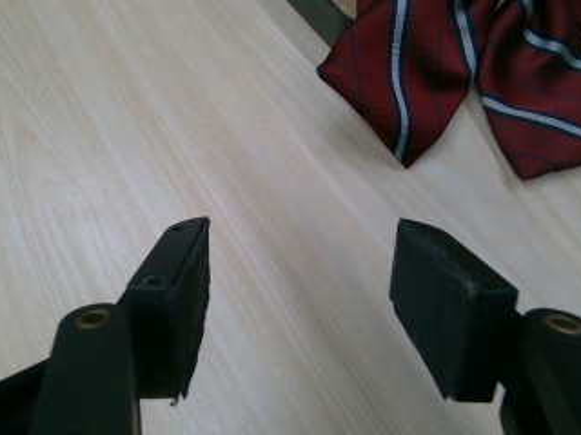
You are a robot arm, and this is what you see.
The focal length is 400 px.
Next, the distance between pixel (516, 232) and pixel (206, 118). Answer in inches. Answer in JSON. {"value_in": 6.0}
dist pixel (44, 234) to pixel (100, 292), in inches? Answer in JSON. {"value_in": 1.7}
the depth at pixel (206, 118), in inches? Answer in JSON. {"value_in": 7.8}
